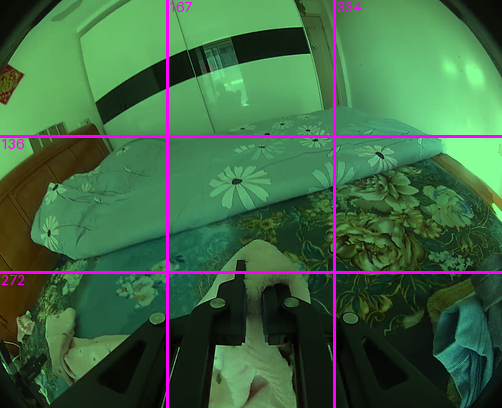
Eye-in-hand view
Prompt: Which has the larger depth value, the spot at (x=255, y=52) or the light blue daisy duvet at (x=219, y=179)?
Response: the spot at (x=255, y=52)

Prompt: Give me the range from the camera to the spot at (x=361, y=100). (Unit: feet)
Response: 7.5 ft

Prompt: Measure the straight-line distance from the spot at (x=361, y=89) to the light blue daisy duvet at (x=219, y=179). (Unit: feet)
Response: 10.0 ft

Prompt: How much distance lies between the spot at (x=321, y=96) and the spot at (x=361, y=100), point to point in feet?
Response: 5.2 ft

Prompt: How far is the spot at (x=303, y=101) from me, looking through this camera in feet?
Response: 4.8 ft

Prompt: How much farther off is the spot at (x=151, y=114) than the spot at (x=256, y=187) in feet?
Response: 2.9 ft

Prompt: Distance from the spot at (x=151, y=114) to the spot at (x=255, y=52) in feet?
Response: 3.5 ft

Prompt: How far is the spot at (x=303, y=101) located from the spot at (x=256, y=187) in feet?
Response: 4.7 ft

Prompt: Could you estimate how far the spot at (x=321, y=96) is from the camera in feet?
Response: 4.8 ft

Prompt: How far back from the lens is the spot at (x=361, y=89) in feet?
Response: 7.1 ft

